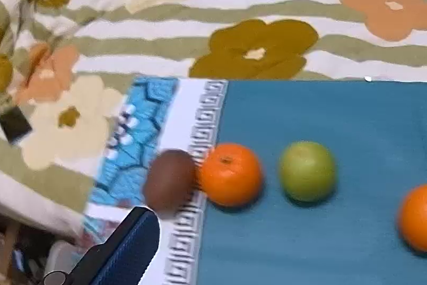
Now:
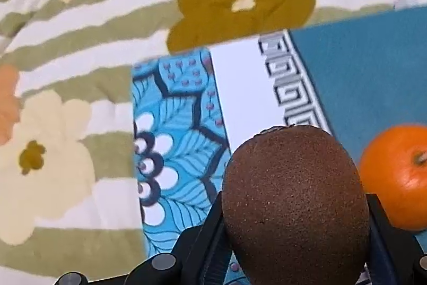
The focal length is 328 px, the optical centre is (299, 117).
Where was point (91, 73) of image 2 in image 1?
[130, 74]
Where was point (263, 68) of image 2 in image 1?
[200, 98]
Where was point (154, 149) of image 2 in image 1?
[127, 124]
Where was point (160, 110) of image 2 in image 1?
[140, 105]
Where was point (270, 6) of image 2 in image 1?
[273, 61]
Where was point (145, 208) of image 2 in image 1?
[109, 149]
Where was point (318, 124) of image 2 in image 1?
[210, 138]
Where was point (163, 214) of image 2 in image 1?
[116, 155]
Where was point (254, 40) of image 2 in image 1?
[206, 80]
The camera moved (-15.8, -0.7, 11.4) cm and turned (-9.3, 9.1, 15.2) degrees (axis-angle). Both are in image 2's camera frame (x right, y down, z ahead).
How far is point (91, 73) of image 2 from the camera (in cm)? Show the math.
Match in image 1: (130, 74)
Lens distortion: too large to triangulate
Depth ≈ 48.0 cm
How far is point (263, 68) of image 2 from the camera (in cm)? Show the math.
Match in image 1: (200, 98)
Lens distortion: small
With the camera's turn undone = (200, 98) rotated by (9.3, -9.1, -15.2) degrees = (129, 78)
Shift in x = 129 − 263 = -134 px
Pixels from centre = 129 − 299 = -170 px
Depth = (focal length × move right − pixels from centre × move ahead) ÷ shift = (328 × (-15.8) − (-170) × 11.4) ÷ (-134) = (-5182.4 − (-1938)) ÷ (-134) = -3244.4 ÷ (-134) = 24.2 cm
